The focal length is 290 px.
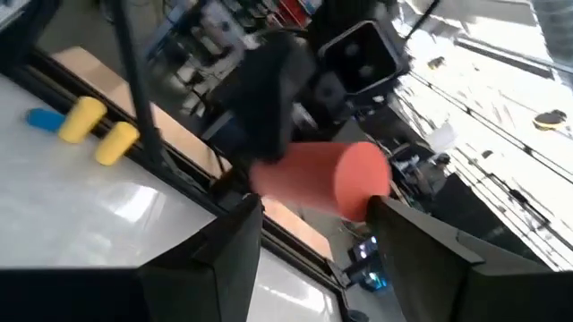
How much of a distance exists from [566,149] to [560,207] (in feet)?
1.876

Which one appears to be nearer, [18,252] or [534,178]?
[18,252]

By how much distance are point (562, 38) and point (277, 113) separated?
3399 mm

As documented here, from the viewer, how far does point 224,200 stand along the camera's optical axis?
500 mm

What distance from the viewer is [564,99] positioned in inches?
107.00

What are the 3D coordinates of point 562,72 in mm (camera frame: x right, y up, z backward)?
(2536, 803, -2629)

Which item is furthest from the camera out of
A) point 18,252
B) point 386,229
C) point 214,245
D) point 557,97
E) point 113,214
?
point 557,97

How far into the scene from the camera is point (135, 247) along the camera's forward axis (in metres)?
0.352

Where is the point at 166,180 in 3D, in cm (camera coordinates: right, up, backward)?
(-19.2, -3.3, -46.7)

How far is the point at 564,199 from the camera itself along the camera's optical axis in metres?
2.811

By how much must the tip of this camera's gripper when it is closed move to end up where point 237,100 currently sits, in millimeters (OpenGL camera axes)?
(-37, 52, -53)

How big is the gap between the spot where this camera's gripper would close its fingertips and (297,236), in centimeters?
59.0

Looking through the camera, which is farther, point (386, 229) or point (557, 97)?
point (557, 97)

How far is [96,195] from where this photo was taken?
0.354 meters

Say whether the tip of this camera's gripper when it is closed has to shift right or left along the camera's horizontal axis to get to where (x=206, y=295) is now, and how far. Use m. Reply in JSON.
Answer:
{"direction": "left", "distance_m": 0.025}

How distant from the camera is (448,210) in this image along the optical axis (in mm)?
3159

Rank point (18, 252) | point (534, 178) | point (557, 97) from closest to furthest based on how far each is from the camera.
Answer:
1. point (18, 252)
2. point (557, 97)
3. point (534, 178)

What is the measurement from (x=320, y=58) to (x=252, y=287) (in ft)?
0.529

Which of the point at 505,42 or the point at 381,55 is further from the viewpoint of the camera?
the point at 505,42

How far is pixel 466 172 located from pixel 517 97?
0.948 meters

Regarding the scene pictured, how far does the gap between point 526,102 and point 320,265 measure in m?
3.493

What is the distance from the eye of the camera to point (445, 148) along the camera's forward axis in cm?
342.6

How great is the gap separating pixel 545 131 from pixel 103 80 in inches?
151.10

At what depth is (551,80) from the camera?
2.750m

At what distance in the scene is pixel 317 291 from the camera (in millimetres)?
615

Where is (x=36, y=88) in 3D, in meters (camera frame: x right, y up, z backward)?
(-0.321, 0.091, -0.369)

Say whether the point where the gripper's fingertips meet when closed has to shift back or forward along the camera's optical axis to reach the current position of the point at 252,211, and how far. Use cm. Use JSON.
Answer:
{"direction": "back", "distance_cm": 2.1}
